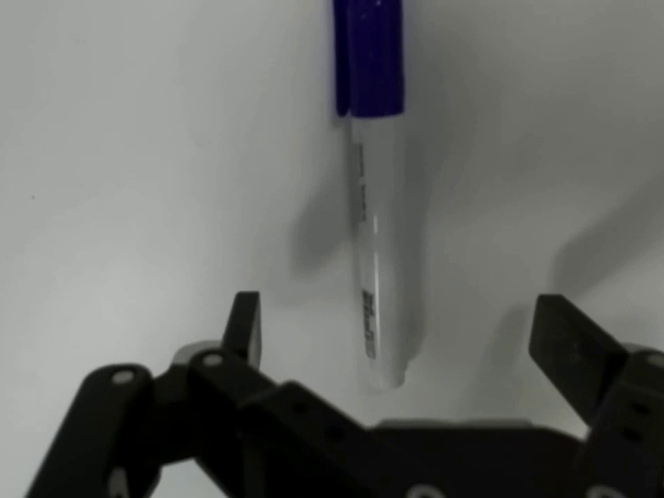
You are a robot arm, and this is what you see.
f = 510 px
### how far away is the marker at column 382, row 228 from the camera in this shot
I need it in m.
Approximately 0.169 m.

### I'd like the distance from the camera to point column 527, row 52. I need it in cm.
Approximately 14.8 cm.

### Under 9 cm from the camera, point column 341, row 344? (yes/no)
No.

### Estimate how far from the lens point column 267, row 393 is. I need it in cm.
Approximately 9.6 cm.

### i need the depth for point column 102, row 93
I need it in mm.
Approximately 157 mm.

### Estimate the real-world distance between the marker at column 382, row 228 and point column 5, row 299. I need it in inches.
Approximately 5.7 in.

